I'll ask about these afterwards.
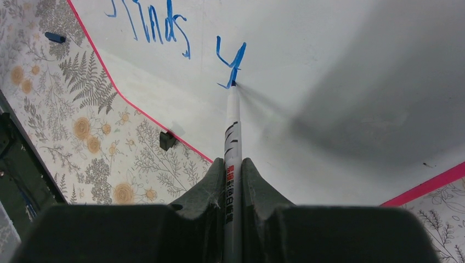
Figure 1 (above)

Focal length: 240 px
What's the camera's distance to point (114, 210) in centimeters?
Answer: 3.3 centimetres, roughly.
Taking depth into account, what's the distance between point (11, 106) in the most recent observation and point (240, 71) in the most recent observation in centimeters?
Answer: Straight line: 56.8 centimetres.
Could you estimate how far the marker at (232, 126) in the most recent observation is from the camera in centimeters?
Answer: Roughly 14.2 centimetres from the viewpoint.
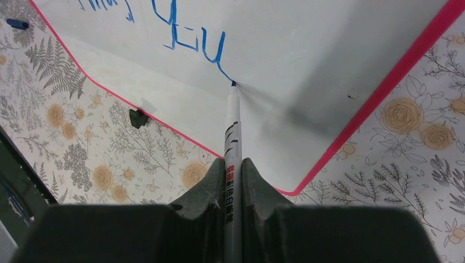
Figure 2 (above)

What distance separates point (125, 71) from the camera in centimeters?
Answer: 26.5 centimetres or so.
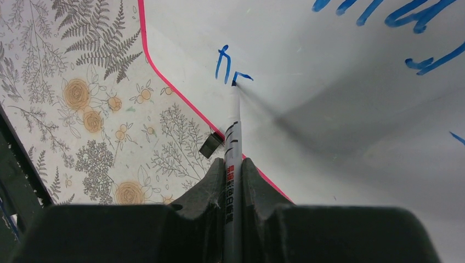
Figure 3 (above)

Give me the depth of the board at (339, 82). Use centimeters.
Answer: That's 11.4 centimetres.
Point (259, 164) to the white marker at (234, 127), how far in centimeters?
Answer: They're about 8.8 centimetres apart.
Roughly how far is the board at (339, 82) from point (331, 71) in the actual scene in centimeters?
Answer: About 0.7 centimetres.
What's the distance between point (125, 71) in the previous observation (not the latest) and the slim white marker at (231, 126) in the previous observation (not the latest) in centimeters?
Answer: Somewhere around 18.3 centimetres.
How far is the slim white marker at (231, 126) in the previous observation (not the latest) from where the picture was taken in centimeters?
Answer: Somewhere near 14.4 centimetres.
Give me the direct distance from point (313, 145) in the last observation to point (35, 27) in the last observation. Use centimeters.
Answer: About 37.7 centimetres apart.
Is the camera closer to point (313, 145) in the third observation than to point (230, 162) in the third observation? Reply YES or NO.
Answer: NO
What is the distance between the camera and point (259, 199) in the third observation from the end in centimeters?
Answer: That's 8.2 centimetres.
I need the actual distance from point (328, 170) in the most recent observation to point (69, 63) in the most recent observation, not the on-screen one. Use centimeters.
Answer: They're about 32.7 centimetres apart.
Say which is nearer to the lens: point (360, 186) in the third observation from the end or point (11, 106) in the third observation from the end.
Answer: point (360, 186) in the third observation from the end
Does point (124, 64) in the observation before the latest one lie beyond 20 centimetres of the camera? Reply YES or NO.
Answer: YES
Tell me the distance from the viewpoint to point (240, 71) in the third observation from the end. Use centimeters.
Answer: The depth is 15.9 centimetres.
